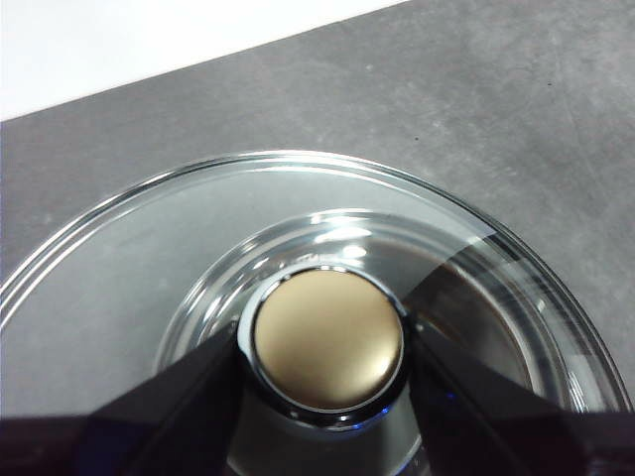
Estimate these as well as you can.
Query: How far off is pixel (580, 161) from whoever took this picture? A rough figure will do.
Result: 22 inches
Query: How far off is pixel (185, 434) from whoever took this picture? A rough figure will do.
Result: 3 inches
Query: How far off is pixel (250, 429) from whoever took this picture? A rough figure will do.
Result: 5 inches
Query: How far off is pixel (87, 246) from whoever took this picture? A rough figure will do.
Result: 7 inches
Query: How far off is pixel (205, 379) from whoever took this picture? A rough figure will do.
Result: 4 inches
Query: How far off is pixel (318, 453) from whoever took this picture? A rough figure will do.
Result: 5 inches
